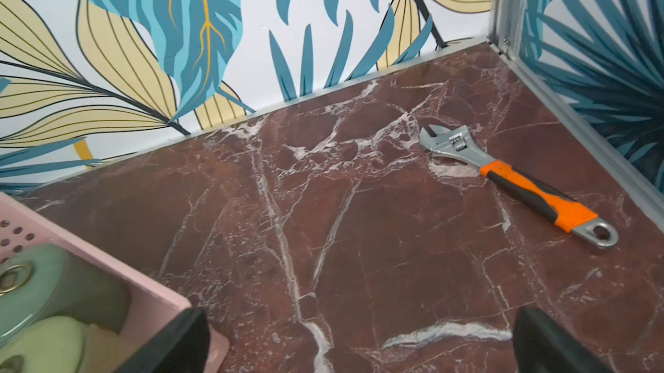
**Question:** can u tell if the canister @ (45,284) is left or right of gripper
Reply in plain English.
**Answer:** The side of the gripper that the canister @ (45,284) is on is the left.

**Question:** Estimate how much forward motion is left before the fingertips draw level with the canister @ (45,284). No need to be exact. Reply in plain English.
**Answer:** Ignoring sideways offset, the canister @ (45,284) is ahead of the fingertips along the gripper's pointing direction by 0.12 metres.

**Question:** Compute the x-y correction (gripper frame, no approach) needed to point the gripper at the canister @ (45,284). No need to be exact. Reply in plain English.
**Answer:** To center the canister @ (45,284) on the tool axis, the gripper moves 0.26 metres left and 0.13 metres down.

